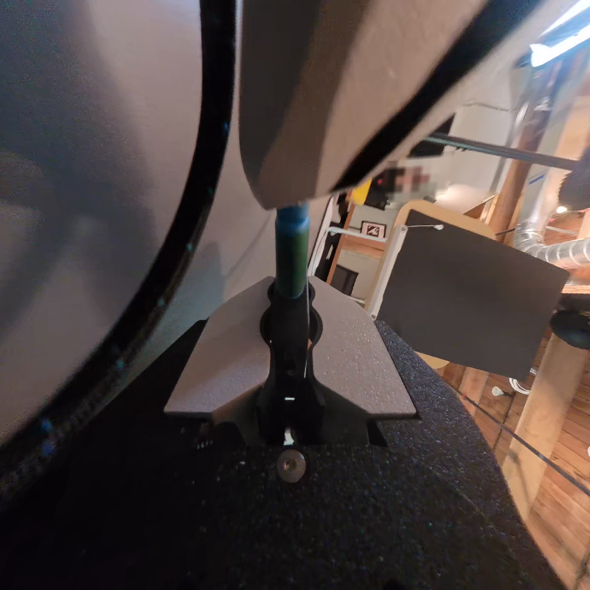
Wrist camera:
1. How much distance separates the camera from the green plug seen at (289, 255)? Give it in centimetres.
Its depth is about 8.0 centimetres.
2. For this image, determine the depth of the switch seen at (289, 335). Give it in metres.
Looks like 0.090 metres.
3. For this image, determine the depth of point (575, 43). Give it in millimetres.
Around 583 millimetres.
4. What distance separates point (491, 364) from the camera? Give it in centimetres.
It's about 58.9 centimetres away.
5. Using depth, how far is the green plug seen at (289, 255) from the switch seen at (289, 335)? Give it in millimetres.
It's about 29 millimetres.
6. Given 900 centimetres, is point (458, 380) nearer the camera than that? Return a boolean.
True
